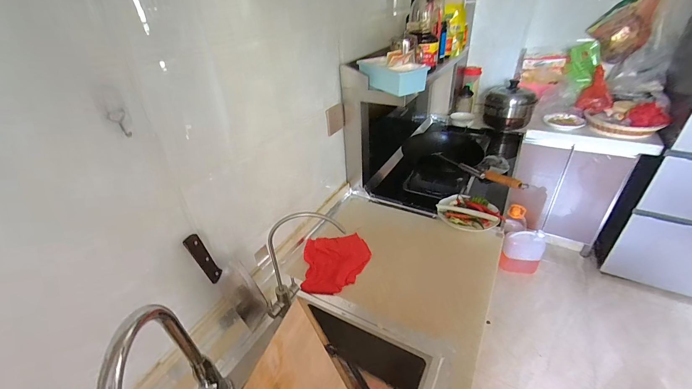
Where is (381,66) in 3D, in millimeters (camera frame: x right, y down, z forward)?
(107, -384, 905)

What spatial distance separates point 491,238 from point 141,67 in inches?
39.50

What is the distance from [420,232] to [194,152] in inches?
26.91

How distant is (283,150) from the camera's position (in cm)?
86.1

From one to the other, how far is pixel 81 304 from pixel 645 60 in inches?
93.23

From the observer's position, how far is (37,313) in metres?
0.473

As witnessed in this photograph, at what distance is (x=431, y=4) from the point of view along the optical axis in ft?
3.443

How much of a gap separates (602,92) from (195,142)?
2003mm

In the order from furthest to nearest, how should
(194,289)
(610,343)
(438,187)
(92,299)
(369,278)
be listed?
(610,343) > (438,187) > (369,278) > (194,289) > (92,299)

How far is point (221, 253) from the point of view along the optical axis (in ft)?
2.326

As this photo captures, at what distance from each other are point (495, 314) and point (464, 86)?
1215 mm

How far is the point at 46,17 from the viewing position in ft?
1.258

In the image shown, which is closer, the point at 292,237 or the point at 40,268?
the point at 40,268

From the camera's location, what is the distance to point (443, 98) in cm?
164.4

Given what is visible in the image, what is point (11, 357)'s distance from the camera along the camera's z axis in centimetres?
45.2

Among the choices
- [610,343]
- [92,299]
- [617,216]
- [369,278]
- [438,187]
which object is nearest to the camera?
[92,299]

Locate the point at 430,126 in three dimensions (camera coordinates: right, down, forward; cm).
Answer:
(49.0, -39.3, 173.7)

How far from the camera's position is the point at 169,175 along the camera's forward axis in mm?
586

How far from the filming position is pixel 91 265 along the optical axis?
0.524m

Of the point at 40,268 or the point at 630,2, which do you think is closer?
the point at 40,268

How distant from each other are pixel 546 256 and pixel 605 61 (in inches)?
45.14

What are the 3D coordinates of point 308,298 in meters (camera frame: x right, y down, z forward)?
(-0.101, 0.280, 0.813)

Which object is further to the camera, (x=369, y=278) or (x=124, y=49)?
(x=369, y=278)
